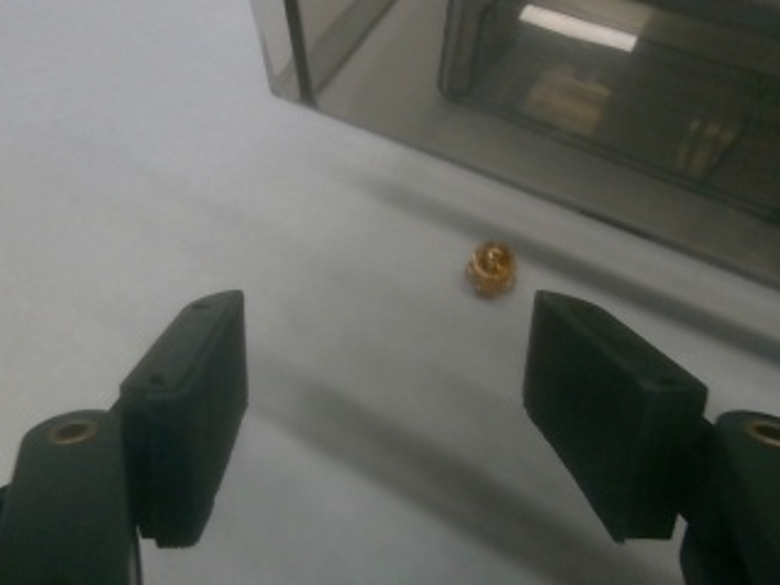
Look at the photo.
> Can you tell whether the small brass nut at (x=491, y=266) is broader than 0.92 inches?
no
